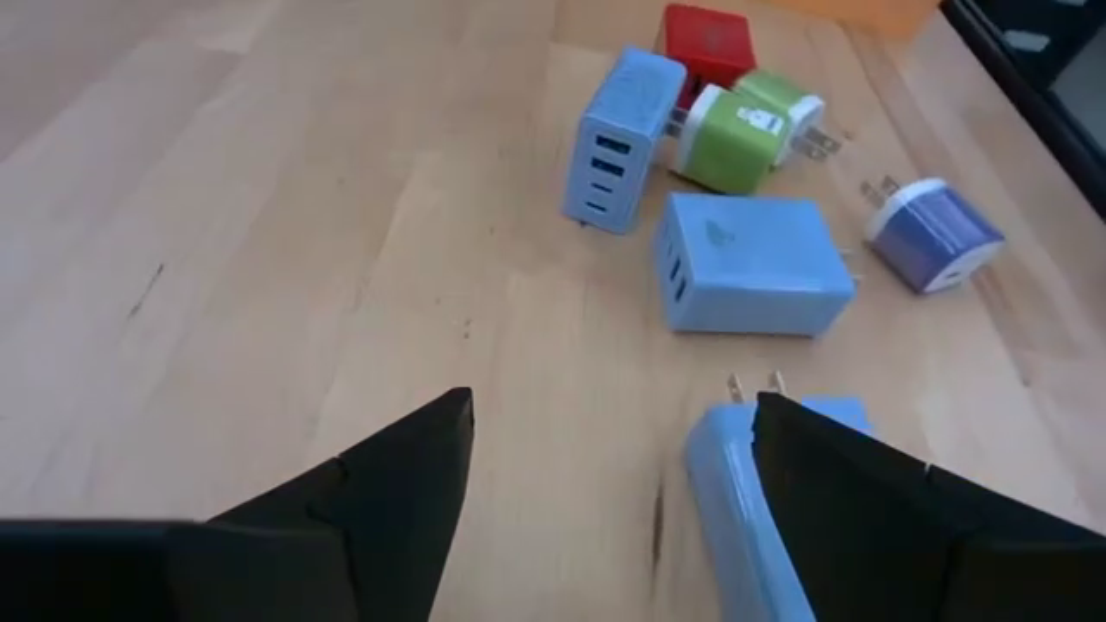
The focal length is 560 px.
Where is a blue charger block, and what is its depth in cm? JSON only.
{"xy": [624, 120], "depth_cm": 18.7}
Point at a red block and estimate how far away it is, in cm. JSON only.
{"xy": [704, 40], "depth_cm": 27.0}
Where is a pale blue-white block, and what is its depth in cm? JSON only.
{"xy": [762, 595], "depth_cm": 12.2}
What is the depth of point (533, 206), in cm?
22.3
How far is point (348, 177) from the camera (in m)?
0.22
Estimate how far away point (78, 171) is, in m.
0.20
